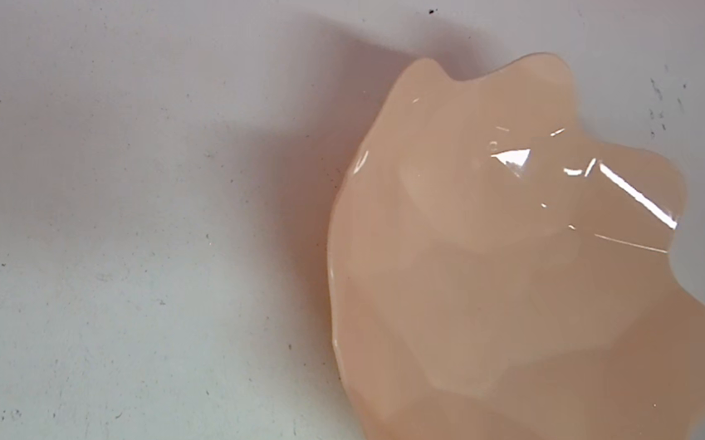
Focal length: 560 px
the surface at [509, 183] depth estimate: 371 millimetres
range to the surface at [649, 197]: 379 millimetres
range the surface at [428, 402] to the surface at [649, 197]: 170 millimetres
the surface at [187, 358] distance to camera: 255 millimetres
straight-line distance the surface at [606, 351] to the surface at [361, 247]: 168 millimetres
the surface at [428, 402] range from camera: 319 millimetres
